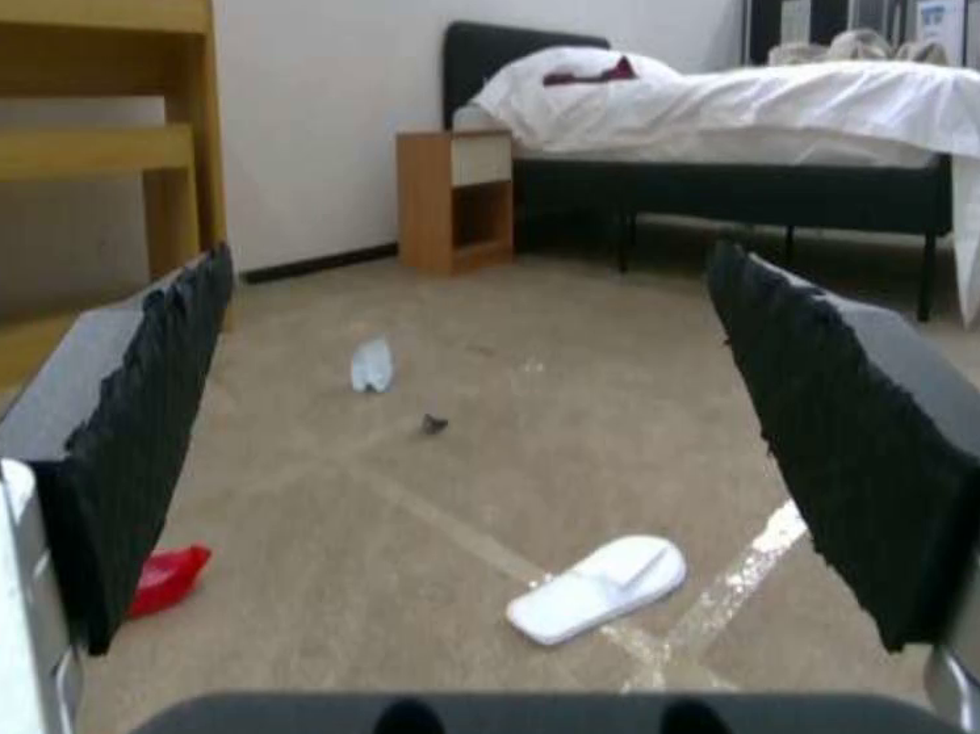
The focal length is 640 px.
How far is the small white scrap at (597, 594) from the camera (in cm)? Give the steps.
Real size: about 8.4 cm
Edge pixels: (583, 560), (609, 620)
Size in pixels = sqrt((609 - 583)^2 + (620 - 560)^2) = 65 px
Distance from the camera = focal length * real size / size in pixels = 640 * 8.4 / 65 = 82.7 cm
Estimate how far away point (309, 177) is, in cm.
262.8
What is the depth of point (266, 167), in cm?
250.2
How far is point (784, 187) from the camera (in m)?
2.017
